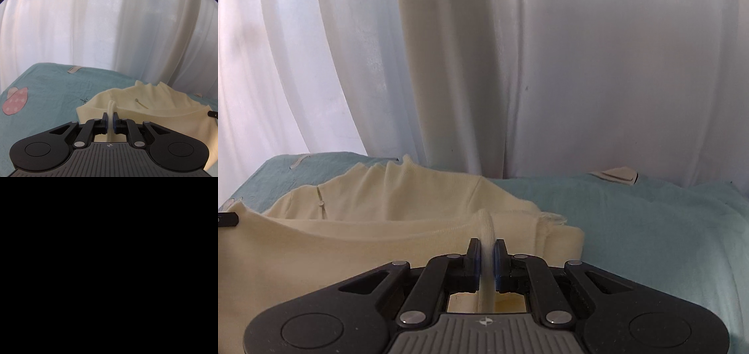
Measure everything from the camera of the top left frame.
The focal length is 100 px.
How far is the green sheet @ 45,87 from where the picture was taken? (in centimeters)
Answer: 30 cm
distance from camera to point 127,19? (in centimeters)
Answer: 29 cm
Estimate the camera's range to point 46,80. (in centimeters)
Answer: 32 cm
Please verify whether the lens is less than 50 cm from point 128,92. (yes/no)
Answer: yes
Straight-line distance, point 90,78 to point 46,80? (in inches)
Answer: 7 in
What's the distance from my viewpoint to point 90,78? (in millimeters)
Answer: 352 mm
